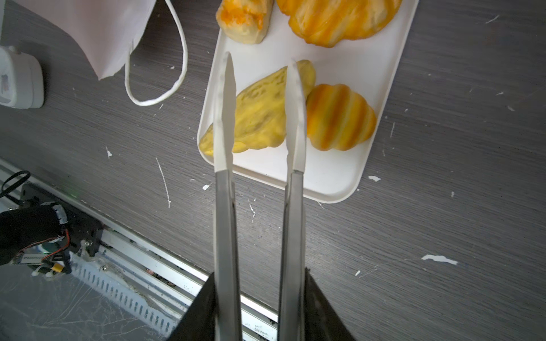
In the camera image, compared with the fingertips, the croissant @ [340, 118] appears higher.
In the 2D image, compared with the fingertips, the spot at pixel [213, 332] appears lower.
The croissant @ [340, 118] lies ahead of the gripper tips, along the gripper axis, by 13.2 cm.
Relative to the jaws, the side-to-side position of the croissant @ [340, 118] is 8.3 cm to the right.
